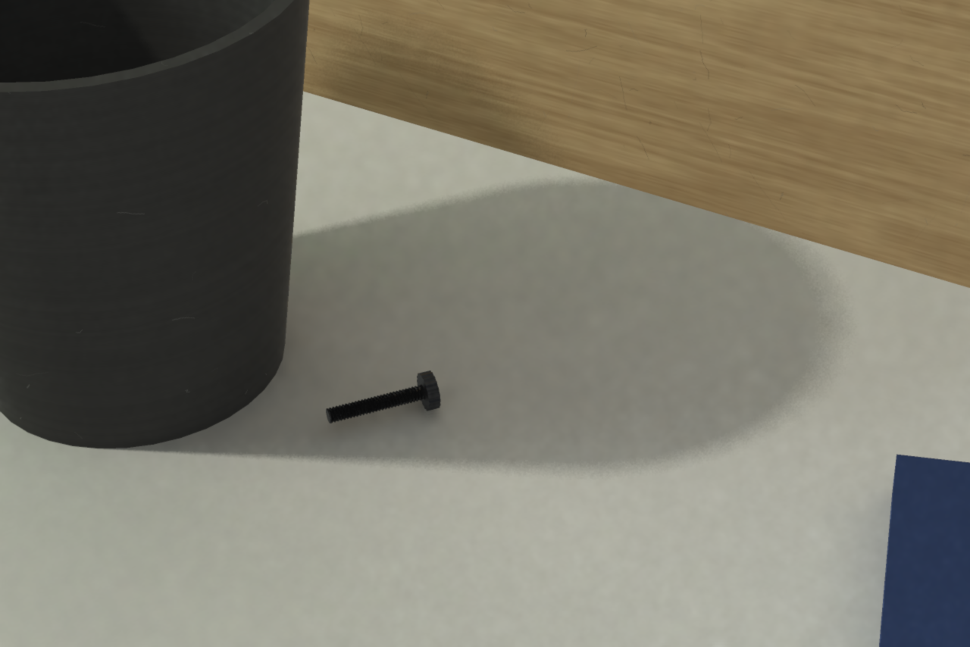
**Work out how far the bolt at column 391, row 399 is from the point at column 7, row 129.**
9.0 centimetres

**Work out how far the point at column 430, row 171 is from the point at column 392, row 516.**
11.4 centimetres

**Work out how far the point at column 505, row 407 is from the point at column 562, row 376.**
1.4 centimetres

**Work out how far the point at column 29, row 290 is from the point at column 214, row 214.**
3.4 centimetres

